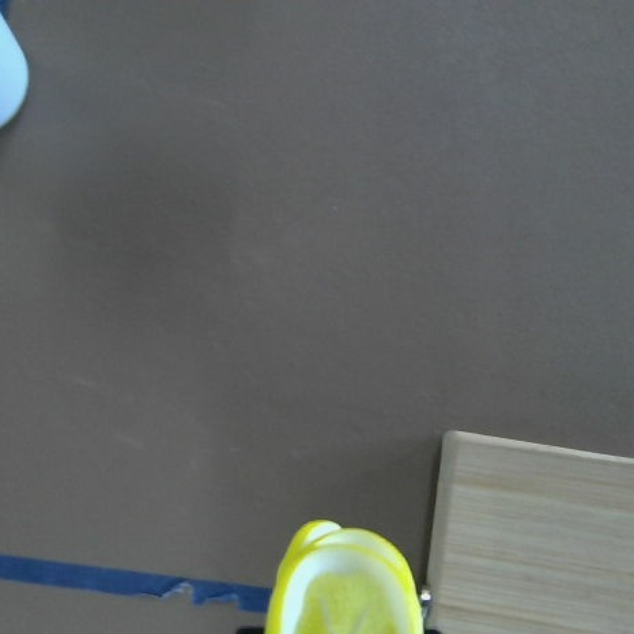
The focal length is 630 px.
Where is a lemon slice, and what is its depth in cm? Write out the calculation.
Location: (343, 595)
Edges: (275, 587), (414, 587)
Size in pixels = 414 - 275 = 139 px
True size: about 3.1 cm
Distance = focal length * true size / size in pixels = 630 * 3.1 / 139 = 14.1 cm
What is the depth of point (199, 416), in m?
0.274
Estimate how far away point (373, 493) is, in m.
0.264
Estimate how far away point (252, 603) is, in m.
0.261
